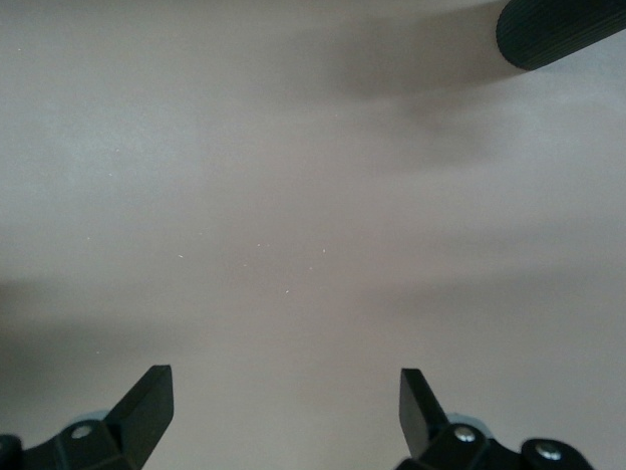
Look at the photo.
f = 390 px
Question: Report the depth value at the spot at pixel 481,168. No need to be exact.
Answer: 53 centimeters

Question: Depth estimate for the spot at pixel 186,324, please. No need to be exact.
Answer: 56 centimeters

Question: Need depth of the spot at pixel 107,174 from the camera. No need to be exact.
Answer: 53 centimeters

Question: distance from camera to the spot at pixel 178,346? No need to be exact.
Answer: 57 centimeters

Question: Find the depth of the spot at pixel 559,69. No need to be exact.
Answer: 51 centimeters

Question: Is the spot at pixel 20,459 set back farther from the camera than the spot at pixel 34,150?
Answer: No

